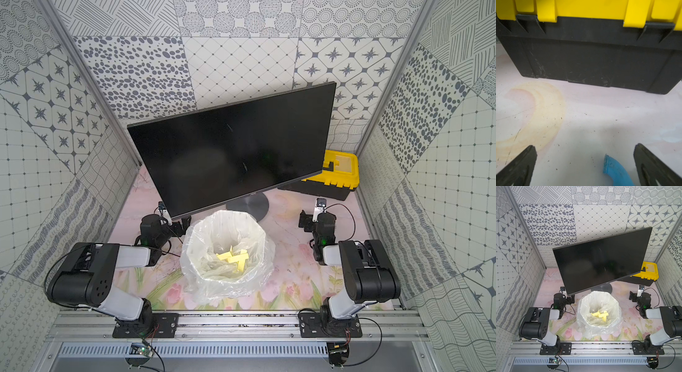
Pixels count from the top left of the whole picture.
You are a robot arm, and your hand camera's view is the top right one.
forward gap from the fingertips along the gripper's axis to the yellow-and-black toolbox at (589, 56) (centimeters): 11.9
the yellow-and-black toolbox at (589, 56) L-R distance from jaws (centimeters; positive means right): +0.8
